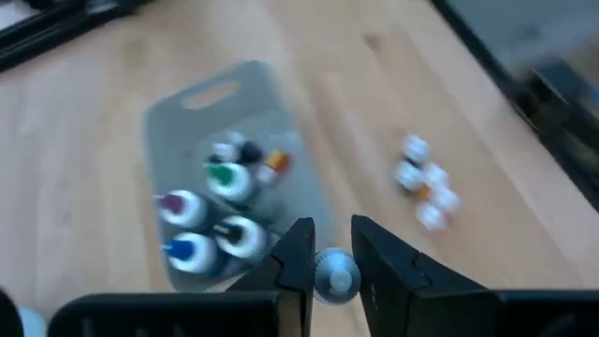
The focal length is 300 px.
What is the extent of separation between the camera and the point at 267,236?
0.228m

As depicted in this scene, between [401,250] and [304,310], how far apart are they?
0.028 metres

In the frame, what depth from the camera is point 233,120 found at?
0.343 m

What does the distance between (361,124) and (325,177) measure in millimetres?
72

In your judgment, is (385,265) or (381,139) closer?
(385,265)

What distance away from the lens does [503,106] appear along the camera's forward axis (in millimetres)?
303

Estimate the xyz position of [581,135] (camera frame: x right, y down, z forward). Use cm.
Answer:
(25.0, -3.3, 26.8)

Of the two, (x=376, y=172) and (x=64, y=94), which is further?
(x=64, y=94)

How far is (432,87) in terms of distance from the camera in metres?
0.327

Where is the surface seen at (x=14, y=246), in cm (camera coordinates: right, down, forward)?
(-36.0, 9.4, 37.6)

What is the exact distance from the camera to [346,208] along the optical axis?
0.303m

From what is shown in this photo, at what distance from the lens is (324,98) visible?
1.156ft

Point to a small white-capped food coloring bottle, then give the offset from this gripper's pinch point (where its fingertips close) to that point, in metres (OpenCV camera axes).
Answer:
(334, 274), offset (-0.001, 0.010, -0.023)

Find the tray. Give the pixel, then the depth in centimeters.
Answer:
(187,111), 31.2 centimeters

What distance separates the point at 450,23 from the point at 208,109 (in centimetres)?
29.4

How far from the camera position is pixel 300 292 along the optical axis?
0.061 meters

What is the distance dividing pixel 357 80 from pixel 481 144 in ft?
0.485

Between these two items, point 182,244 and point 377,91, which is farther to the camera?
point 377,91

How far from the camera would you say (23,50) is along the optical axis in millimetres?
492
